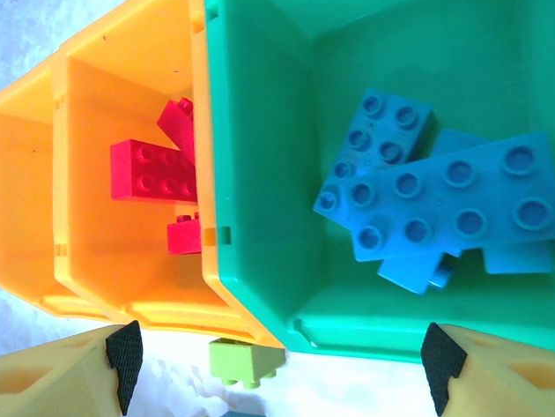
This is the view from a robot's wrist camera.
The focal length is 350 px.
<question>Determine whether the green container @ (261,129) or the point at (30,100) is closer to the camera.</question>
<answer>the green container @ (261,129)</answer>
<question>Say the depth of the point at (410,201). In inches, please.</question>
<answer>4.6 inches</answer>
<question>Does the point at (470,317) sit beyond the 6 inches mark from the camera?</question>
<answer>nope</answer>
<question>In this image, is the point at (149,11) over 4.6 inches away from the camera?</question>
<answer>yep</answer>
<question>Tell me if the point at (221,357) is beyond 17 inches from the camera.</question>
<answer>nope</answer>
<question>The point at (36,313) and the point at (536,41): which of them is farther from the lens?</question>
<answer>the point at (36,313)</answer>
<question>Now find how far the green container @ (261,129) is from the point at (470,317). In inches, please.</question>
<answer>4.2 inches</answer>
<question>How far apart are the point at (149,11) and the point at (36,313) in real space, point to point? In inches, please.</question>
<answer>14.4 inches</answer>
